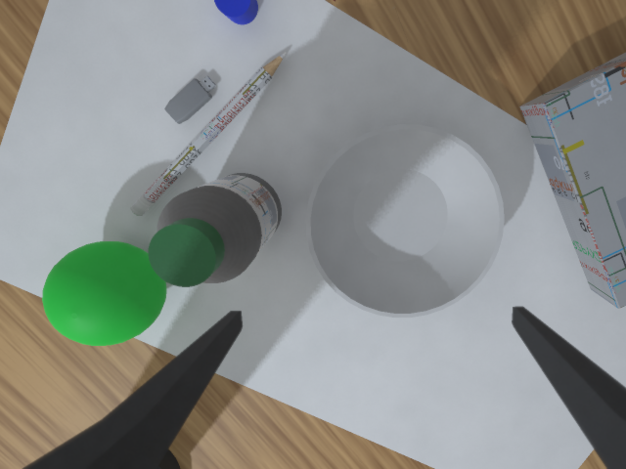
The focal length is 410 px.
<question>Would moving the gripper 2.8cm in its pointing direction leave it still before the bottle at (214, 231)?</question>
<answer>Yes</answer>
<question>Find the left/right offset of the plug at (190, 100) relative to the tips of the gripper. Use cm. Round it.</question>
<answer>12cm left</answer>
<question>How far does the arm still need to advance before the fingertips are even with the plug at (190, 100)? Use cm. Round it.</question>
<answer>About 14cm</answer>
